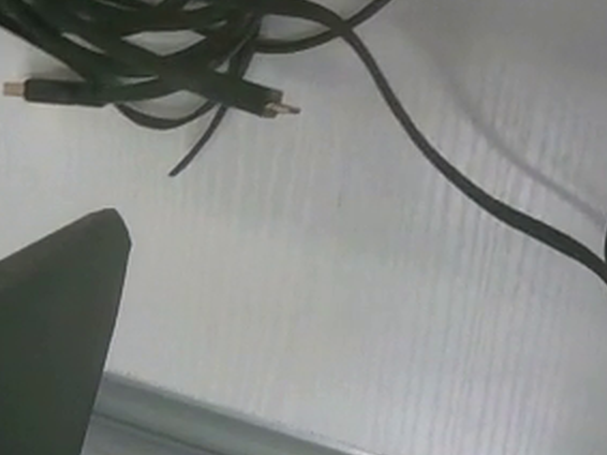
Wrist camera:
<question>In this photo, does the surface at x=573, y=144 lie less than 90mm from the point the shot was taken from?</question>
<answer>No</answer>
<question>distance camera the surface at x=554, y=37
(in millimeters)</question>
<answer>219</answer>
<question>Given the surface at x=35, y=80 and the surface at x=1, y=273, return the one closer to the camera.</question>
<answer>surface at x=1, y=273</answer>
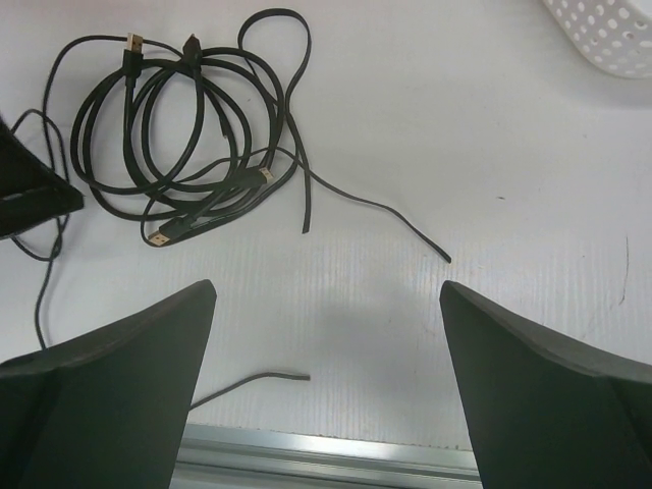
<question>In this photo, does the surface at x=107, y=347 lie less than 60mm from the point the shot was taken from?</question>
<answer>No</answer>
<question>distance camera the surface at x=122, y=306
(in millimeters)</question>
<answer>327</answer>
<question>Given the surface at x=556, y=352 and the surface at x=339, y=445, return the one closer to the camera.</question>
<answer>surface at x=556, y=352</answer>
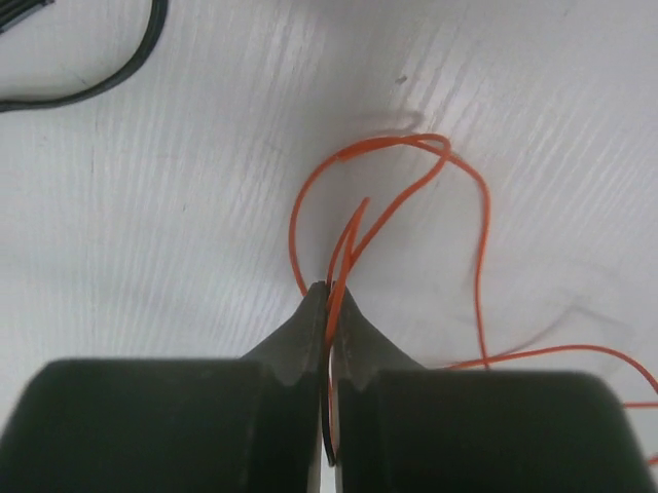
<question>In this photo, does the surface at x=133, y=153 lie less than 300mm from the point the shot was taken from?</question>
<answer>Yes</answer>
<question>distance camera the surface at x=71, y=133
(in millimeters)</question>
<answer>134</answer>
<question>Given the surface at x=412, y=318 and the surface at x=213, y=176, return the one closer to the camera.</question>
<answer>surface at x=213, y=176</answer>
